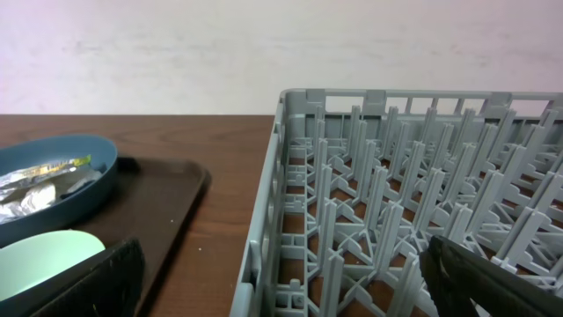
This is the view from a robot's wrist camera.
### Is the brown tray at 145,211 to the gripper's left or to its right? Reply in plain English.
Left.

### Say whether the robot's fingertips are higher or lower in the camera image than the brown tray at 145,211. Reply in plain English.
The robot's fingertips are lower in the camera image.

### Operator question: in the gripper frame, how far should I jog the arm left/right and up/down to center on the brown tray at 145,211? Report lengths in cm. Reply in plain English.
Move 17.3 cm to the left and 14.4 cm down.

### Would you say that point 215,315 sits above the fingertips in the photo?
No.

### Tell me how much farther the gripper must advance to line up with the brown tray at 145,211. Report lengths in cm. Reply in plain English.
I'd say 22.9 cm.

